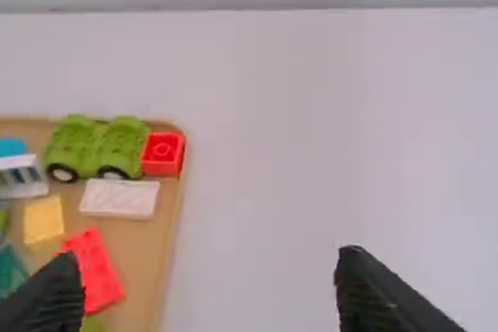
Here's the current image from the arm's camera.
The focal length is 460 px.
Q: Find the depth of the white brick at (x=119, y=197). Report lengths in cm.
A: Approximately 38.7cm.
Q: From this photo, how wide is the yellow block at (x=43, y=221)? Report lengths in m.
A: That'd be about 0.033m.
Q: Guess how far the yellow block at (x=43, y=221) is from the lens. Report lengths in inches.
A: That's 14.7in.
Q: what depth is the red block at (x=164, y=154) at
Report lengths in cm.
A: About 40.0cm.
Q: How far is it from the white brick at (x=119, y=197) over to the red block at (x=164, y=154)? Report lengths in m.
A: That's roughly 0.053m.
